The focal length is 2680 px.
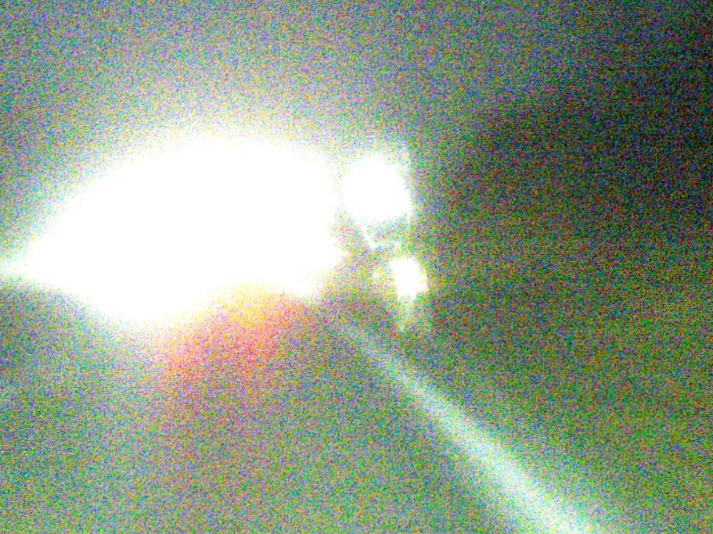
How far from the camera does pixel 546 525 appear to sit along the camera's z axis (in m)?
13.5

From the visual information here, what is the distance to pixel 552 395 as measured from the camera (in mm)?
23816

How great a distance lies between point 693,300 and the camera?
36746 mm

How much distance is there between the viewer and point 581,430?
20.4 meters

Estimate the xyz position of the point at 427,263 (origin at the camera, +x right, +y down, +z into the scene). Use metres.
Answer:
(1.12, -0.04, 42.26)

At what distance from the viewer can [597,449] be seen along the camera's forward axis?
59.9ft

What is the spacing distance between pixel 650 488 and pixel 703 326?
1855cm

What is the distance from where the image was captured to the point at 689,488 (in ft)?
51.9

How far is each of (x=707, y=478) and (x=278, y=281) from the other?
34.0 m

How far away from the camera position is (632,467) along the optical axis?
1766 centimetres

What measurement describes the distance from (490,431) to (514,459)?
2.36 metres

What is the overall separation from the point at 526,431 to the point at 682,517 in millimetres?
5366

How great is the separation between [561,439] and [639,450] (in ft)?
4.87

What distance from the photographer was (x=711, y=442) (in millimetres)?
19589

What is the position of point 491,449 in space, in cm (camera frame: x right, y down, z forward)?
(92, 123, 1817)

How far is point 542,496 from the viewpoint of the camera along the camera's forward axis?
15.2 metres

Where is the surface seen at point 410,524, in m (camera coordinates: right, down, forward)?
(0.26, 1.26, 13.21)

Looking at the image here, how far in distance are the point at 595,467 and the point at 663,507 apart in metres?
3.22
